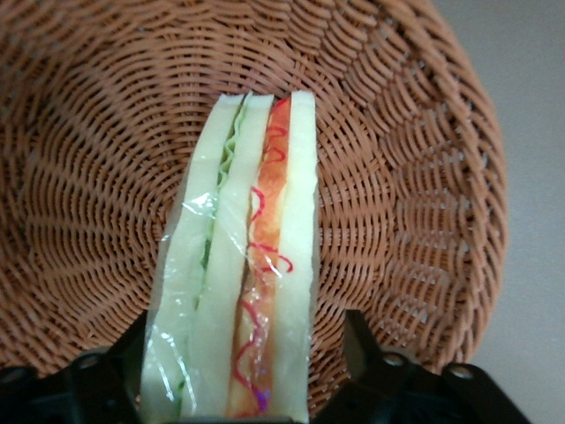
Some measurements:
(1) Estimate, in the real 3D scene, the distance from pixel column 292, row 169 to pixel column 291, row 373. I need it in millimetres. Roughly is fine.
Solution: approx. 71 mm
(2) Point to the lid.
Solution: I can't find the lid in this picture.
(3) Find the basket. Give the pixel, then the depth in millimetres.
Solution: column 415, row 177, 175 mm
